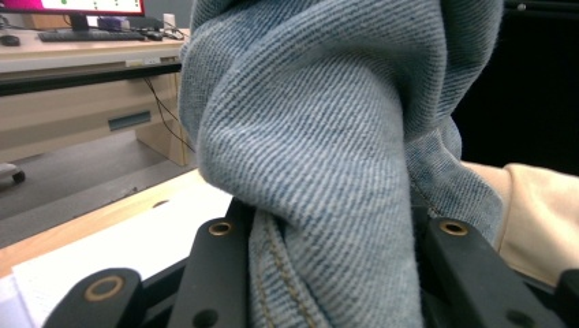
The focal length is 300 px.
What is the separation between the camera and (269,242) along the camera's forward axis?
0.064 m

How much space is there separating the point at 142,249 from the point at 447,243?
504mm

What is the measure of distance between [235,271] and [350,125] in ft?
0.130

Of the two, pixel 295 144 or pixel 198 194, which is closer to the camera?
pixel 295 144

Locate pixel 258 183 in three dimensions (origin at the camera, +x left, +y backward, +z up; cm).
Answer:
(0.6, -6.1, -0.4)

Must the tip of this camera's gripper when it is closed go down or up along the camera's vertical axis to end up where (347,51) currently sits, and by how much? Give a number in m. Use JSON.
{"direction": "up", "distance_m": 0.033}

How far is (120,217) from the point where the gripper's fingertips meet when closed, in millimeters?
551

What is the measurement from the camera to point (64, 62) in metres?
1.120

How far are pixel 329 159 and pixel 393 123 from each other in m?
0.021

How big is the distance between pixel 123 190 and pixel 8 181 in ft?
1.984

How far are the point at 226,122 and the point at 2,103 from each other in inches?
59.19

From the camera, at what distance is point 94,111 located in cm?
134.3

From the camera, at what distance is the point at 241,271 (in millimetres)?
63

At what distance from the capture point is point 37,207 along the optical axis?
144.7 centimetres

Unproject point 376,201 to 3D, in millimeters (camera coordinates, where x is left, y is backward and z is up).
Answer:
(-18, -61, -8)

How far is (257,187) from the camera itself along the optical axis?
61mm

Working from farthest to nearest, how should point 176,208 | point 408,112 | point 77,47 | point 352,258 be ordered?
point 77,47 > point 176,208 > point 408,112 > point 352,258

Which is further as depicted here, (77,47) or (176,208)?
(77,47)

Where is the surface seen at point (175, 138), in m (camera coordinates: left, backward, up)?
(0.692, -1.790, 0.155)

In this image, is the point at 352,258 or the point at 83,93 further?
the point at 83,93

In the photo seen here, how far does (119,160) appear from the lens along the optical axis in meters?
1.870

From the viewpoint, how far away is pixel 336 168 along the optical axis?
0.201 ft

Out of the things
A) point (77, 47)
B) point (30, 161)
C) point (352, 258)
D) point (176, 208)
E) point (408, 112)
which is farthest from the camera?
point (30, 161)

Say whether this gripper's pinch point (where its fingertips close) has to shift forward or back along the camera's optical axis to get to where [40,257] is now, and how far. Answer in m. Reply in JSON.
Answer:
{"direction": "forward", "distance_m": 0.333}

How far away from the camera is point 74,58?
113.7 cm

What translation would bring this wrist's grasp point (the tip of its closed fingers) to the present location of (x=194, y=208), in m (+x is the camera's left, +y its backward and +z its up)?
(0.194, -0.460, -0.078)

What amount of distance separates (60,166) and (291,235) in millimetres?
2197
